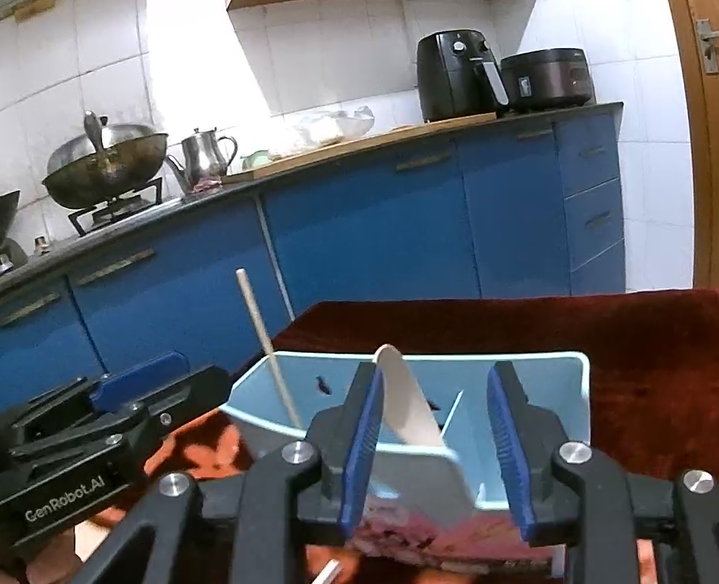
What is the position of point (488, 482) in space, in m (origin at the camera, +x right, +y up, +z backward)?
(0.074, -0.118, -0.230)

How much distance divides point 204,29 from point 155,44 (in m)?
0.156

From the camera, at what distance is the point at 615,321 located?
1.185ft

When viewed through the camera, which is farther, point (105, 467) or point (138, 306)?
point (138, 306)

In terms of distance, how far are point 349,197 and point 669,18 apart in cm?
117.0

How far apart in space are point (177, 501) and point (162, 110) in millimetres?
1223

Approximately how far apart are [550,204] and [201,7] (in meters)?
1.209

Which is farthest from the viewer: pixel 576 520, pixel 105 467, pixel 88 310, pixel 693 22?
pixel 693 22

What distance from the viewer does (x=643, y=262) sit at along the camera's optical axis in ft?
4.322

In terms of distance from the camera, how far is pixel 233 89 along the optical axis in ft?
3.625

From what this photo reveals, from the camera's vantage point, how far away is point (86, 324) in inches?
24.66

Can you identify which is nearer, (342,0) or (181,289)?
(181,289)

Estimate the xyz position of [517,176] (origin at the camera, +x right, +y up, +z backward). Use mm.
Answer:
(410, 304, -1017)

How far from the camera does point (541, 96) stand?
3.793 ft

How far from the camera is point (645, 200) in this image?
1220 mm

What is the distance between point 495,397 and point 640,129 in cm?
148.6

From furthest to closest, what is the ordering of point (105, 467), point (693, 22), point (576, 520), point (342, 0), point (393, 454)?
point (342, 0)
point (693, 22)
point (393, 454)
point (105, 467)
point (576, 520)

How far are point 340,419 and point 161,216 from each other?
0.644 m

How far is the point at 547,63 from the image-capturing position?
1.100 meters

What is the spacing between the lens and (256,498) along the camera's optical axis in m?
0.070

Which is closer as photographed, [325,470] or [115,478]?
[325,470]

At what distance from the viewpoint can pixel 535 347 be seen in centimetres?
37.0

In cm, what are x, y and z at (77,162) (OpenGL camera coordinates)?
(-55.9, 23.2, -65.4)
